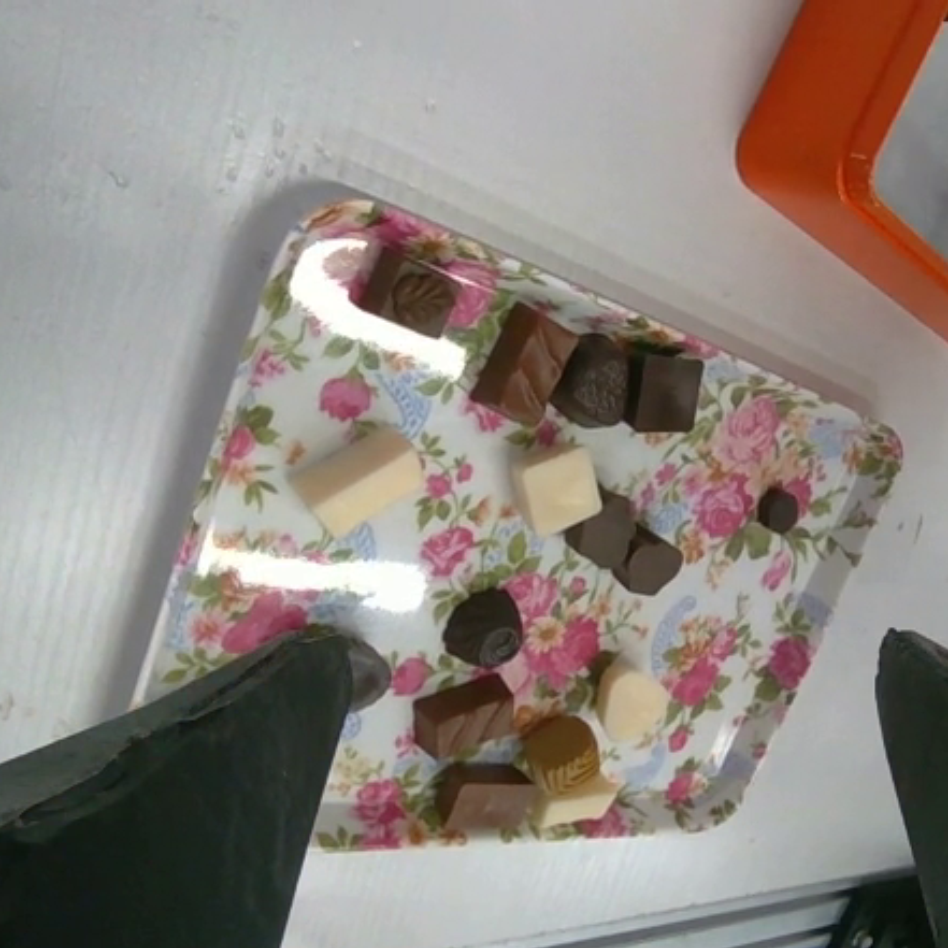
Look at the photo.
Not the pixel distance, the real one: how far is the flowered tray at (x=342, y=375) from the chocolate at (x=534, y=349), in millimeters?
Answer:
60 mm.
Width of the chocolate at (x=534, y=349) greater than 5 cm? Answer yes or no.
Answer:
No.
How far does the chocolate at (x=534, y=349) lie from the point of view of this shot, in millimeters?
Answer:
301 mm.
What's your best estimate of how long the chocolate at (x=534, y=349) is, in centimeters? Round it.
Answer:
3 cm.
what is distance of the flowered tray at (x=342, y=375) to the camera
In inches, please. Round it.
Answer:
11 in.
